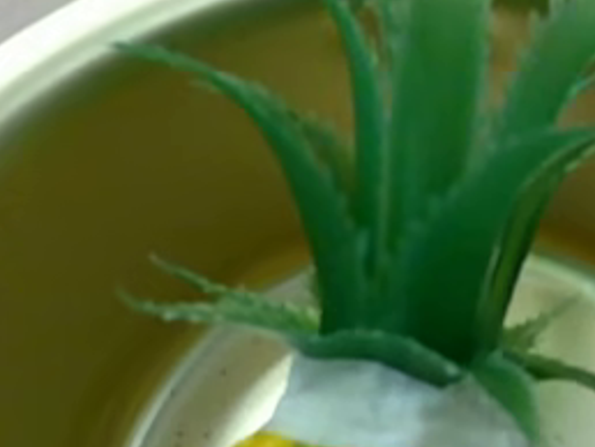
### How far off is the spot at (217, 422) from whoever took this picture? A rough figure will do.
Approximately 18 centimetres.

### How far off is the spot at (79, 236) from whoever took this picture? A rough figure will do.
16 centimetres from the camera.

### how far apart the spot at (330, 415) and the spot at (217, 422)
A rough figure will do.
Estimated: 8 centimetres.

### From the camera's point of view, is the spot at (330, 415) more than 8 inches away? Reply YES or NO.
NO

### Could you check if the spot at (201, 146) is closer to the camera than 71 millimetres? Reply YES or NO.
NO

